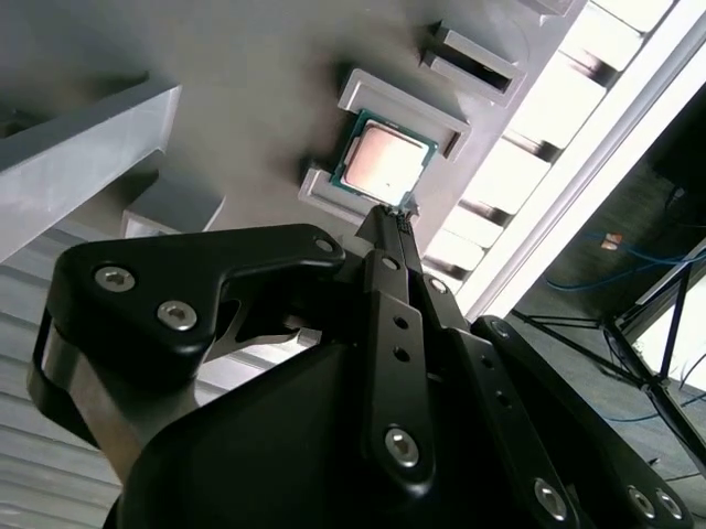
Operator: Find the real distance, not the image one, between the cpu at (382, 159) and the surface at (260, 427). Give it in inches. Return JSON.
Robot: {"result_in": 6.0}
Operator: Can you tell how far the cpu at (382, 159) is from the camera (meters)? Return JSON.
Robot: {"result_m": 0.196}
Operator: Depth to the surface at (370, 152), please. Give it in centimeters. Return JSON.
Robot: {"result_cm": 19.5}
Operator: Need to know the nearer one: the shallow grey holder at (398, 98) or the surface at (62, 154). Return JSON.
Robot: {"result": "surface at (62, 154)"}
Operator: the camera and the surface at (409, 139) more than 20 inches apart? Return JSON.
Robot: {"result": false}
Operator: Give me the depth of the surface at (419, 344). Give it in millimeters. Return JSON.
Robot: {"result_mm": 90}
